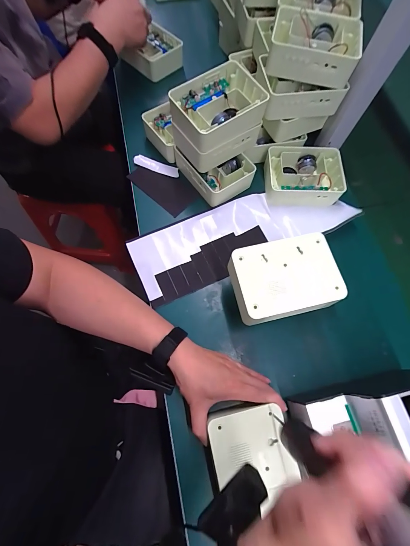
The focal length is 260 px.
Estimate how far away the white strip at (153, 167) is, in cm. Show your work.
Endpoints: (133, 158), (179, 175)
Real size: about 10.2 cm
Size in the image = sqrt((179 - 133)^2 + (175 - 158)^2) = 49 px
Depth = focal length * real size / size in the image = 260 * 10.2 / 49 = 54.1 cm
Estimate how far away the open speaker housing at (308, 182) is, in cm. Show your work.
Endpoints: (264, 177), (345, 177)
Real size: about 16.3 cm
Size in the image = 345 - 264 = 81 px
Depth = focal length * real size / size in the image = 260 * 16.3 / 81 = 52.3 cm
